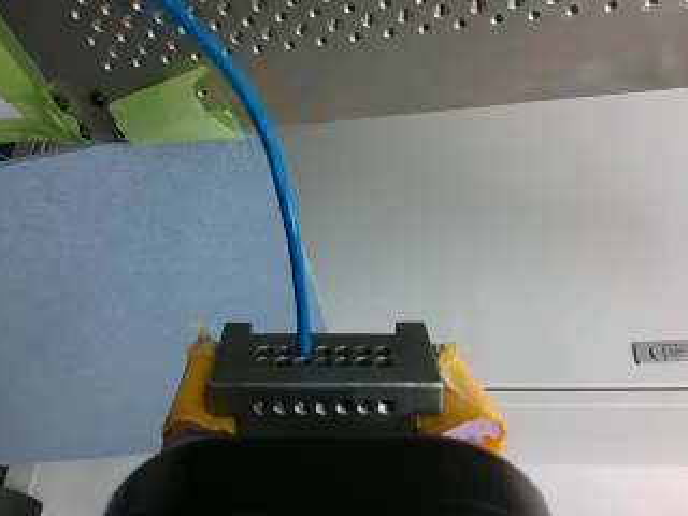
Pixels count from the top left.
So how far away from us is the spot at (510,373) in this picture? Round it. 0.79 metres
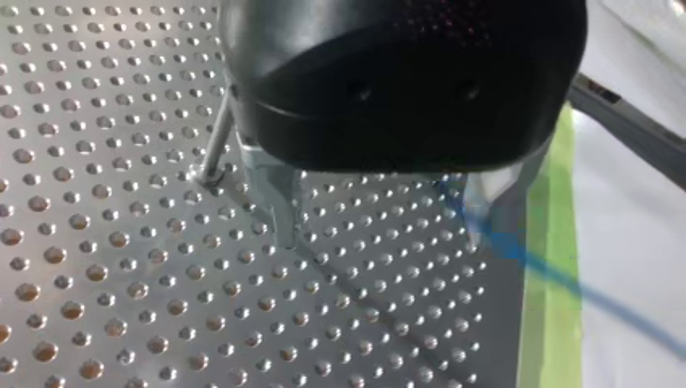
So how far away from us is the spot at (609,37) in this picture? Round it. 0.63 metres
